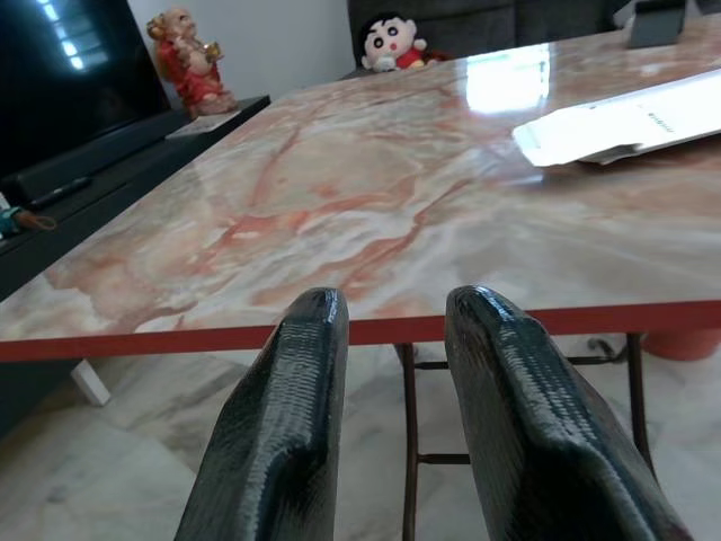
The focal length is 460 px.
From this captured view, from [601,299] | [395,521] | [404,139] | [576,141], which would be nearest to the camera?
[601,299]

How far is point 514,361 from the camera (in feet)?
0.222

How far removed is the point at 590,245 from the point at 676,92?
214 mm

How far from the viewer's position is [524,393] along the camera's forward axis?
0.062 meters

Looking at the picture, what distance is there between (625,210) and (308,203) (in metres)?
0.247

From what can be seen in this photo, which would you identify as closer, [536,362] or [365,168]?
[536,362]

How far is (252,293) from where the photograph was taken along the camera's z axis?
0.282m

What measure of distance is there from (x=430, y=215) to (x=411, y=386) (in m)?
0.556

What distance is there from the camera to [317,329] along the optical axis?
0.246ft

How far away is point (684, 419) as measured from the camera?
3.023 ft

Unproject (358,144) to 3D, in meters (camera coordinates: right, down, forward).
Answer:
(-0.005, -0.150, 0.543)

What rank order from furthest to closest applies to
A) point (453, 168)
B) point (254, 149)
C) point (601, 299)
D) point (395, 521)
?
1. point (395, 521)
2. point (254, 149)
3. point (453, 168)
4. point (601, 299)

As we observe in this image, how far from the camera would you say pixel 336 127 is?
0.637 m

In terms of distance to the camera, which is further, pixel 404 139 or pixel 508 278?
pixel 404 139

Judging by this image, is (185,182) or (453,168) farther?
(185,182)

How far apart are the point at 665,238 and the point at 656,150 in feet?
0.444

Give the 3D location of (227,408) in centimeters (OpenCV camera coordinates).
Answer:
(-1.9, 2.0, 6.5)

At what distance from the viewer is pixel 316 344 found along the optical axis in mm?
71

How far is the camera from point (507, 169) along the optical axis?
0.376 m

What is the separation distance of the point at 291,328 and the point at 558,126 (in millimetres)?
353

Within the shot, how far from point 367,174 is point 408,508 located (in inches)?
26.72

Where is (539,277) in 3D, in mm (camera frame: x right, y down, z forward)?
(93, 4, 237)

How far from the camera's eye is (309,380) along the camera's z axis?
0.063m
